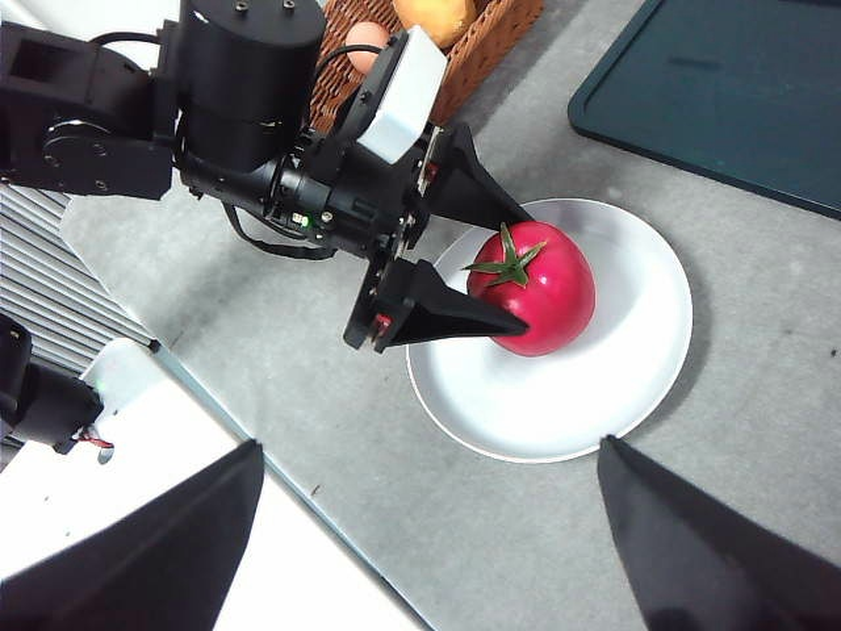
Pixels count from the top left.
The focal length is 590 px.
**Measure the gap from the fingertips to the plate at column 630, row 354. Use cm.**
26.7 centimeters

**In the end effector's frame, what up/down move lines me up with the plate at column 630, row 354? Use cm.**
down by 8.2 centimeters

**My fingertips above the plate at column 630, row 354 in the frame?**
no

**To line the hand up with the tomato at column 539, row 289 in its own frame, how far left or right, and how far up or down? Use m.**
right by 0.060 meters; down by 0.034 meters

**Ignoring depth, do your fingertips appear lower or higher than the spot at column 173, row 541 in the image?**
higher

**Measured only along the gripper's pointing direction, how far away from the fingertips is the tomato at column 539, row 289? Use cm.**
20.6 centimeters

